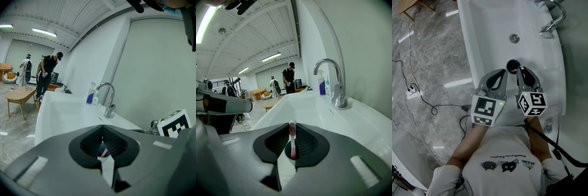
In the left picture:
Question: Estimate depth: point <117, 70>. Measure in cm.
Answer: Roughly 67.1 centimetres from the viewpoint.

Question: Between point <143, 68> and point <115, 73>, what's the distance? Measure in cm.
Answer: That's roughly 33.4 centimetres.

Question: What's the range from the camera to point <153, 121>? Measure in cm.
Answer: Depth: 10.4 centimetres.

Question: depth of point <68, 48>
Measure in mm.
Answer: I'd estimate 3069 millimetres.

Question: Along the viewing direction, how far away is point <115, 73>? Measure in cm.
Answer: About 68.8 centimetres from the camera.

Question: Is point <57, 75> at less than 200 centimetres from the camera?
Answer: No

